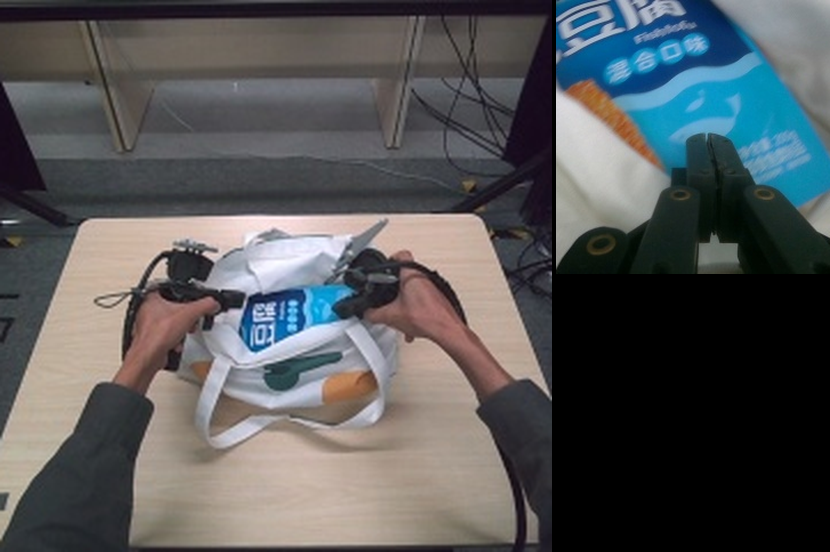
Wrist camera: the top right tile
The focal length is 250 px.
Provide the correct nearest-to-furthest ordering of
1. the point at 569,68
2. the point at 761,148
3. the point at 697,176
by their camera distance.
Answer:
the point at 697,176 < the point at 761,148 < the point at 569,68

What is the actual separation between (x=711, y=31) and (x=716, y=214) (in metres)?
0.112

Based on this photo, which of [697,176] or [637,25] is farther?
[637,25]

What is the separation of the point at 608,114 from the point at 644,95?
0.021 metres

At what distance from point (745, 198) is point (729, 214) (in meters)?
0.011

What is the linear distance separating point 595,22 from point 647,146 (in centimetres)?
9.3

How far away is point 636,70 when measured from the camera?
0.440 feet

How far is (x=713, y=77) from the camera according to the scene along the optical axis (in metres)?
0.134

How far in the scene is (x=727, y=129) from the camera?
12.2 cm

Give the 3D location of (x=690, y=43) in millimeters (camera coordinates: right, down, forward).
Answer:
(-2, -54, 143)

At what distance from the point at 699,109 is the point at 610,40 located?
70mm

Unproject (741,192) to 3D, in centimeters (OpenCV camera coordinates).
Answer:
(1.4, 1.6, 7.3)

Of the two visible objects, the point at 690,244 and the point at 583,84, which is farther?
the point at 583,84

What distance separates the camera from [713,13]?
0.155 m

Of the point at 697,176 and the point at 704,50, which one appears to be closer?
the point at 697,176

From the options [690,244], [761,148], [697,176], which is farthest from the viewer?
[761,148]

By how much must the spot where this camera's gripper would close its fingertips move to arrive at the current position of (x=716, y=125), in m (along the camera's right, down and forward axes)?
(0.007, -0.012, 0.009)

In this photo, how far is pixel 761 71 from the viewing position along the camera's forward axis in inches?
5.52

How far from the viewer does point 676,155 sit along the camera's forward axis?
106 millimetres

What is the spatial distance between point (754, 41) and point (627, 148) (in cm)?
10.1

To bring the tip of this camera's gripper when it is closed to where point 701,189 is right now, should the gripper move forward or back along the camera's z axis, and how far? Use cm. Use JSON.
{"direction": "back", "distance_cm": 3.7}

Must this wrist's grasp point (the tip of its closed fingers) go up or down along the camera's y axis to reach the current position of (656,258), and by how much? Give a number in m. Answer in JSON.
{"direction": "down", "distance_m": 0.018}

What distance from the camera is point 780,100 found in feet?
0.438

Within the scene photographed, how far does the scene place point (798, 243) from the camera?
5.2 centimetres

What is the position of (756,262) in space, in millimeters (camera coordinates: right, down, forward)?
(16, 31, 62)

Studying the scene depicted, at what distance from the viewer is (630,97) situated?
0.127m

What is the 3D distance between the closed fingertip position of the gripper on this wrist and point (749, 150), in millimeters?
23
